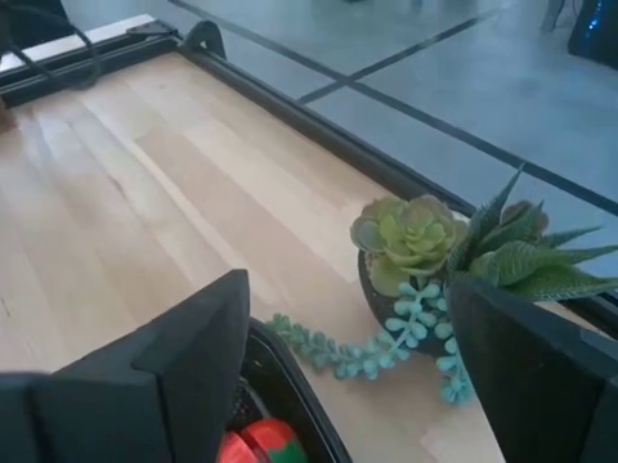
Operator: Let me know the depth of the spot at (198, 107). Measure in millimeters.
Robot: 516 mm
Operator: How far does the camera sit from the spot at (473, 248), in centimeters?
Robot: 22.3 cm
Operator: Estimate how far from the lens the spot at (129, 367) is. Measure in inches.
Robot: 2.4 in
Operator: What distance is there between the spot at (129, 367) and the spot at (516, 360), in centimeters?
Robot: 6.6 cm
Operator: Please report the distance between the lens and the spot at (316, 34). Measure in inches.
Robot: 106.0 in
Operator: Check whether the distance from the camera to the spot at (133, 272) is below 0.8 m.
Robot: yes
